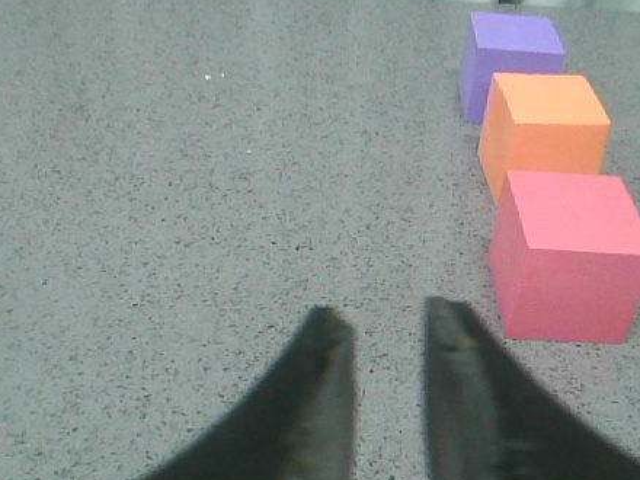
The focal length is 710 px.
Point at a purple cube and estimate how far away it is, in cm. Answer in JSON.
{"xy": [504, 41], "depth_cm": 49.3}
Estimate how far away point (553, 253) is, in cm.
32.3
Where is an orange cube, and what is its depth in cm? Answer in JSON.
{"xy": [549, 124], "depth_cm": 40.8}
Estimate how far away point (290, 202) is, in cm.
42.7
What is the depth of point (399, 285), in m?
0.38
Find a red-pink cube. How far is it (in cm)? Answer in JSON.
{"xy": [570, 249], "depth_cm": 32.2}
